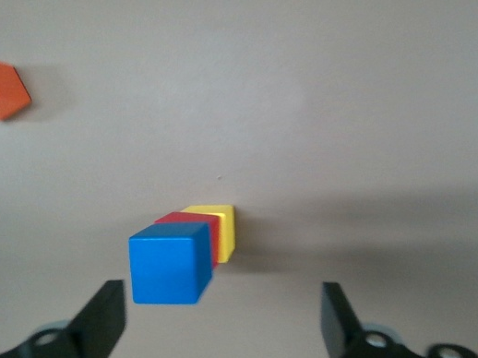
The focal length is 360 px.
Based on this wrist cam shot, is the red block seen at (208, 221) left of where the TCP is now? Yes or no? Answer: Yes.
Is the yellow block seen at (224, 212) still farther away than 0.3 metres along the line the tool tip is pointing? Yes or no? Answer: No.
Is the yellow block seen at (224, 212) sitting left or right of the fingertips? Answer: Left.
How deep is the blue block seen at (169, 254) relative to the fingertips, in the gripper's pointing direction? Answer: Approximately 0.073 metres.
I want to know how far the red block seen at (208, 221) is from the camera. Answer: Approximately 0.294 metres.
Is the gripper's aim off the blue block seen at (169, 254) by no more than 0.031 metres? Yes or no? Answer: No.
